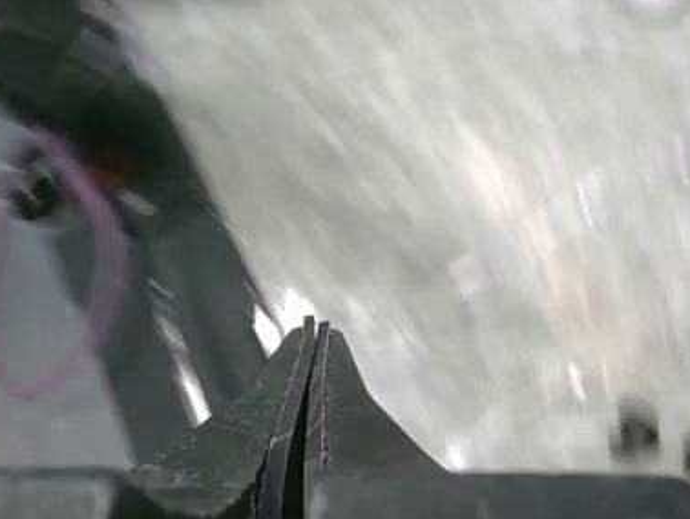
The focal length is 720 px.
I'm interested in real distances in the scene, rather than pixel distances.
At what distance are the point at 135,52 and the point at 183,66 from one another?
0.169ft

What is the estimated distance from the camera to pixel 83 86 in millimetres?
464

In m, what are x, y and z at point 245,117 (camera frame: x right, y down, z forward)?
(-0.071, -0.101, 0.512)

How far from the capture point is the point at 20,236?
536mm

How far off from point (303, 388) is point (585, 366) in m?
0.308

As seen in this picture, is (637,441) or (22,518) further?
(637,441)

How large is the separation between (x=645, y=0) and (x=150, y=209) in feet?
1.157

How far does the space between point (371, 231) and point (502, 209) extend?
3.21 inches

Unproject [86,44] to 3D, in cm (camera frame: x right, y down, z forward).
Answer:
(-16.1, -13.4, 44.5)

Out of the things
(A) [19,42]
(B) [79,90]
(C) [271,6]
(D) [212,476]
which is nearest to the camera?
(D) [212,476]

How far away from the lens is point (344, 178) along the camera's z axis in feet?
1.542

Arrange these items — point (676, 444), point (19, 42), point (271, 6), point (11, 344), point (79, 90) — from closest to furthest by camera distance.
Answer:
point (676, 444) < point (19, 42) < point (79, 90) < point (11, 344) < point (271, 6)

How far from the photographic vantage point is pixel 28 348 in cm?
49.9

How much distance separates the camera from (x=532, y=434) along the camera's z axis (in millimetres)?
380

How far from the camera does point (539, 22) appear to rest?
0.463 meters

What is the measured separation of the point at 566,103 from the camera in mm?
438

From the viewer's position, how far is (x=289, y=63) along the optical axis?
51.6cm

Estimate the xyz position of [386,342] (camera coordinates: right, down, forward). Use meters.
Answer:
(0.024, 0.049, 0.423)

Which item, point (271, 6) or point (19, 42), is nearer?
point (19, 42)

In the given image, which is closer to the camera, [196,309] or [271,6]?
[196,309]

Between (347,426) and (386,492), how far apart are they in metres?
0.061

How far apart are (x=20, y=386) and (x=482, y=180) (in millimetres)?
339

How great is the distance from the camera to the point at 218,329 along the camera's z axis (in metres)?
0.456
